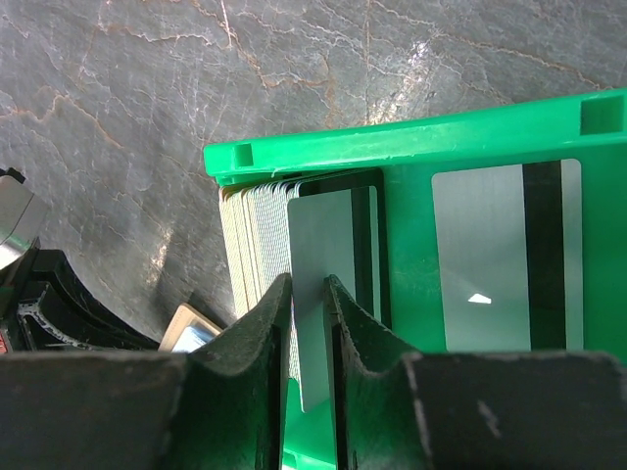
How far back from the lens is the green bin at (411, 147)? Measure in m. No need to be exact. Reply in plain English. About 0.10 m.
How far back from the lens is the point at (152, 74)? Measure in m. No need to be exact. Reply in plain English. About 0.23 m.
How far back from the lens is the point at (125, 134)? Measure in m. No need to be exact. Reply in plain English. About 0.26 m.
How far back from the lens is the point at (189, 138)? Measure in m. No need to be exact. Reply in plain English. About 0.23 m.
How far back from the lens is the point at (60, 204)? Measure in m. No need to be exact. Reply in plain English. About 0.32 m.
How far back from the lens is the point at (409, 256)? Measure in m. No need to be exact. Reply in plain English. About 0.18 m.
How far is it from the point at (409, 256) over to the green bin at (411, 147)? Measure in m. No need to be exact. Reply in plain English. Somewhere around 0.09 m.
